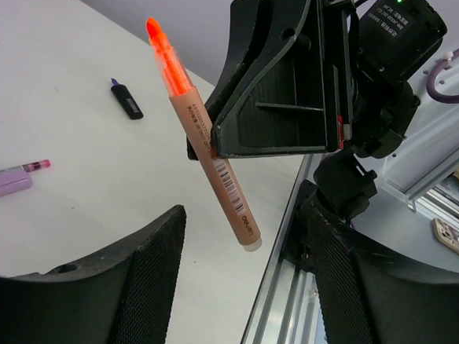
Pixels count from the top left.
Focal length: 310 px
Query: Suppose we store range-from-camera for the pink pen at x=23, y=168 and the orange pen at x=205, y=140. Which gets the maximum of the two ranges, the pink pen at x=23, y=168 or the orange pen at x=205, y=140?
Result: the pink pen
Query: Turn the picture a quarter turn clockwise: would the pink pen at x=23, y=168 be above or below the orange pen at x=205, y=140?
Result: above
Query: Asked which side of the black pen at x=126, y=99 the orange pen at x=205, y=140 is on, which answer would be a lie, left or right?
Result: left
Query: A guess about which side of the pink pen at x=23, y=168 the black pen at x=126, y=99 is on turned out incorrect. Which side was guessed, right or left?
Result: left
